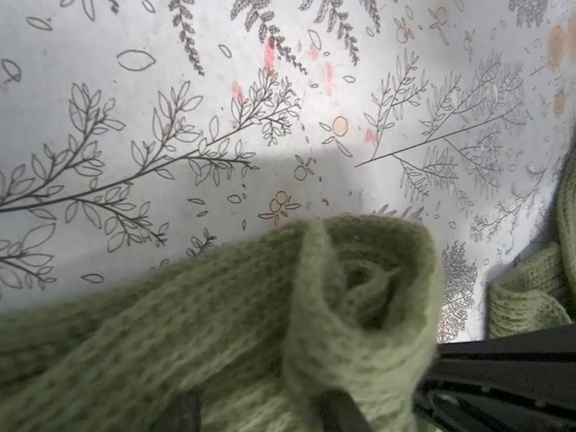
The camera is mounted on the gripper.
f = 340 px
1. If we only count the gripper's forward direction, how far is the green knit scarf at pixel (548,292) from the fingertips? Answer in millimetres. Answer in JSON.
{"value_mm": 135}
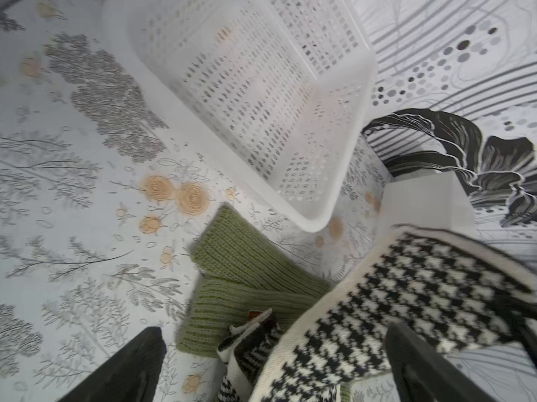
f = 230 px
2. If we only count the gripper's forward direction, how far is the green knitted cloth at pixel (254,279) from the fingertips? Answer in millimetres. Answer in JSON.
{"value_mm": 180}
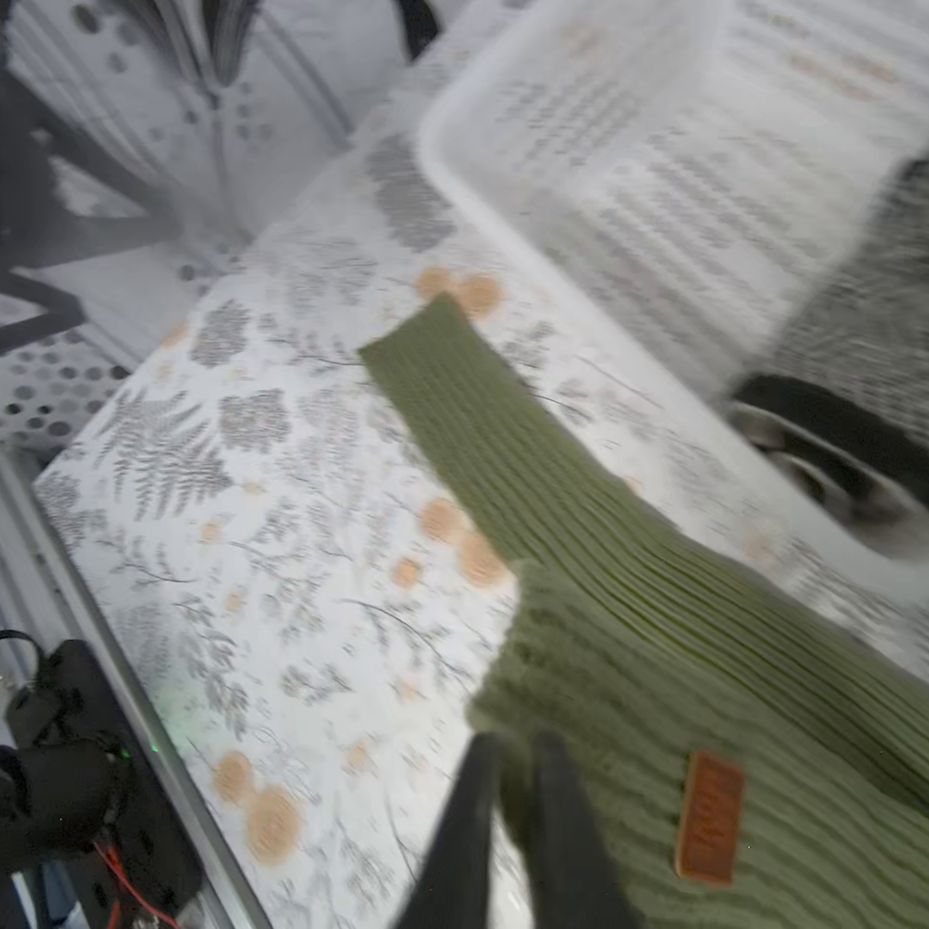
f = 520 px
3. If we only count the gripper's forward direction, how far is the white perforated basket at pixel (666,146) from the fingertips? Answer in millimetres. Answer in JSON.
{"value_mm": 378}
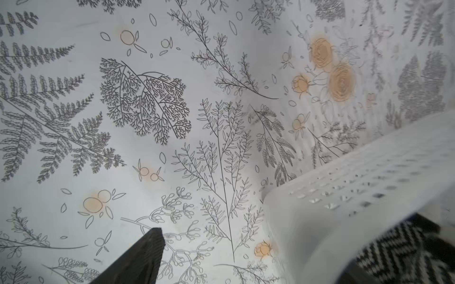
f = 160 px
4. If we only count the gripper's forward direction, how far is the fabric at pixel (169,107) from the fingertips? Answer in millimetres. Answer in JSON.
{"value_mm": 68}
